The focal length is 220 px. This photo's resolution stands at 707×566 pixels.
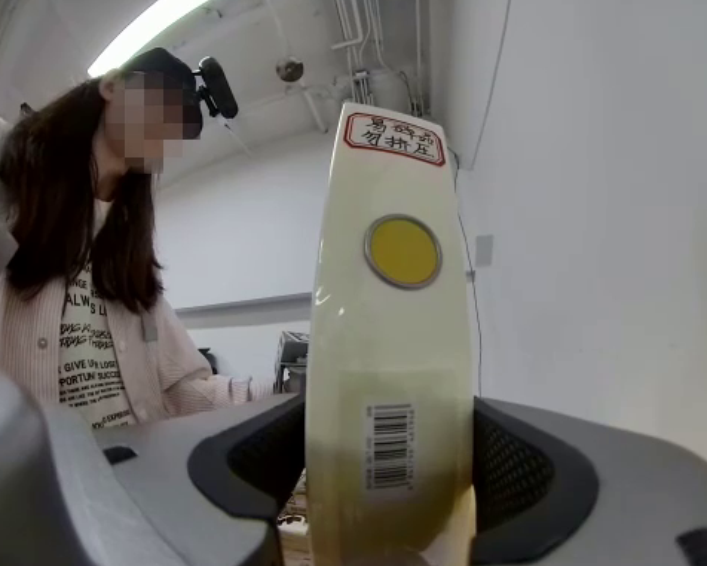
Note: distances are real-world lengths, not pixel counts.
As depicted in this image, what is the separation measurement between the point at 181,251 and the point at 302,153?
4.468 feet

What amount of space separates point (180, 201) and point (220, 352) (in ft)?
5.33

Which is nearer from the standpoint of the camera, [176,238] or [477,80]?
[477,80]

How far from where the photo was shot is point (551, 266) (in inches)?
24.01

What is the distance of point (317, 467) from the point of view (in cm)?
7.1

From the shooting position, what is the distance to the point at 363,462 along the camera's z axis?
7.1cm

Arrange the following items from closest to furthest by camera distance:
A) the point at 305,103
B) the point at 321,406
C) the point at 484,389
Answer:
the point at 321,406 < the point at 484,389 < the point at 305,103

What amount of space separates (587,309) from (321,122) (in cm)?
210.1

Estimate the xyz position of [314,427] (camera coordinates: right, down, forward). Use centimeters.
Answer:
(-1.5, 5.3, 7.5)

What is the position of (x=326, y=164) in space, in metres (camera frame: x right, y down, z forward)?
(-0.234, -0.935, 1.650)

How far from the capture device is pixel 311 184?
162.3 cm

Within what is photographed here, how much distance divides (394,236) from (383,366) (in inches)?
2.09

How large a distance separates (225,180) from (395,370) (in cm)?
237.0

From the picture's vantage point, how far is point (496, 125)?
815 mm

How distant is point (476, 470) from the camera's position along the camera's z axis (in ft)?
0.23

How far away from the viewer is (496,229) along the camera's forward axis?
1.02 metres

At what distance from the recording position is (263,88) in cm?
139.2

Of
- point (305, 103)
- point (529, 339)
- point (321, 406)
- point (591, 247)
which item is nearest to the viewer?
point (321, 406)

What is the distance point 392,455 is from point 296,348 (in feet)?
0.95

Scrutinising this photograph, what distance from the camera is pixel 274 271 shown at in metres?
1.51

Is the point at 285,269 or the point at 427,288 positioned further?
the point at 285,269

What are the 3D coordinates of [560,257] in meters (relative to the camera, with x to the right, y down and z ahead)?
(0.686, -0.082, 0.559)
